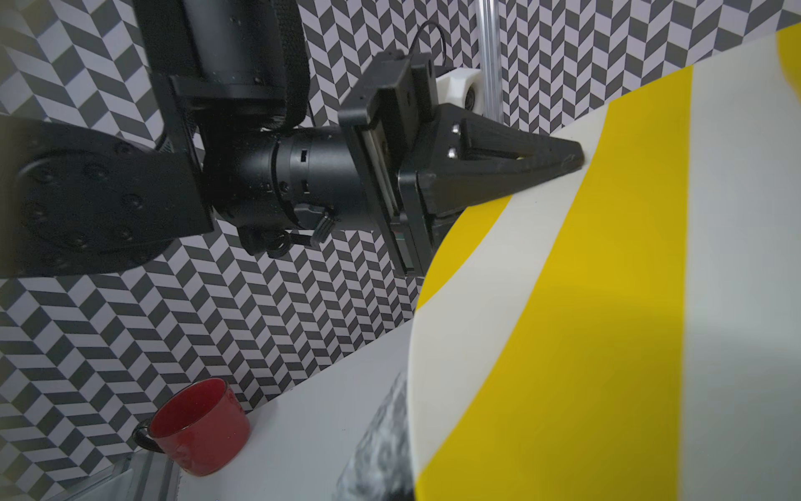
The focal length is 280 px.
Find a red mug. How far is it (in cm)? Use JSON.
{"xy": [198, 428], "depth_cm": 35.2}
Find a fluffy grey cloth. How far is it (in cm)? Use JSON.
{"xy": [376, 477], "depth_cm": 6.2}
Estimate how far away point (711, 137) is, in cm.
9.6
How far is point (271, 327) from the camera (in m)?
0.476
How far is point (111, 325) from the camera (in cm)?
35.5
